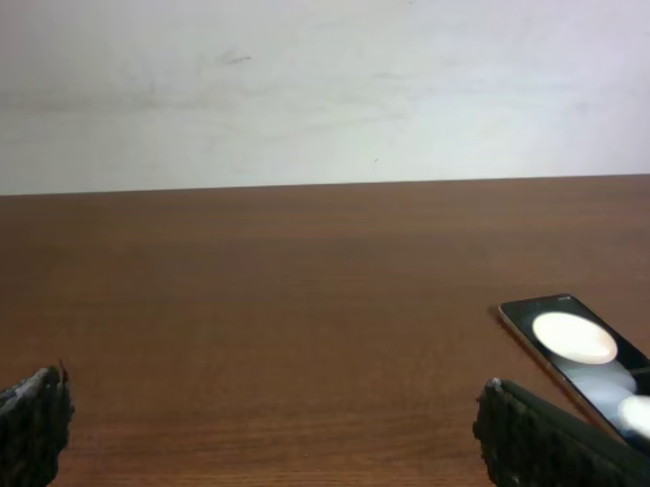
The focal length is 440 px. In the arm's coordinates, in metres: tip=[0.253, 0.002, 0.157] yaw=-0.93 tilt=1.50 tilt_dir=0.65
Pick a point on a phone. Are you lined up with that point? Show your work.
Phone: pixel (629, 394)
Where the gripper would land if lowered vertically: below the picture
Offset right in the picture ≈ 0.222 m
Offset up in the picture ≈ 0.137 m
Picture right, in the arm's axes = (cos(yaw), sin(yaw)) = (cos(-0.93), sin(-0.93)) = (0.598, -0.802)
Picture up, in the arm's axes = (-sin(yaw), cos(yaw)) = (0.802, 0.598)
Move = offset right × picture right + offset up × picture up = 0.222 × (0.598, -0.802) + 0.137 × (0.802, 0.598) = (0.243, -0.096) m
Goal = tip + move = (0.253, 0.002) + (0.243, -0.096) = (0.496, -0.094) m
Length of the move = √(0.243² + (-0.096)²) = 0.261 m
Lined up (within 0.02 m)? 0.261 ≥ 0.02, so no
